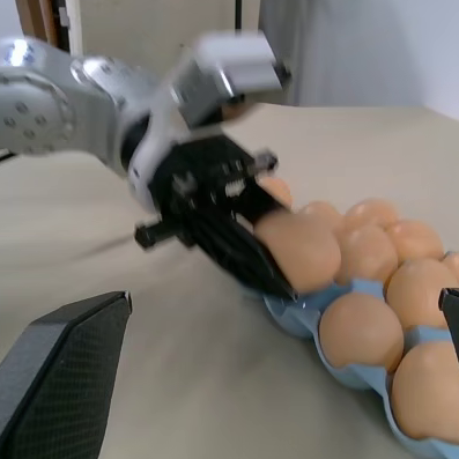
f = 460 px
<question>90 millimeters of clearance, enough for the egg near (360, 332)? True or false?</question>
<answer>true</answer>
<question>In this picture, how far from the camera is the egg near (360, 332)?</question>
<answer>22.9 centimeters</answer>
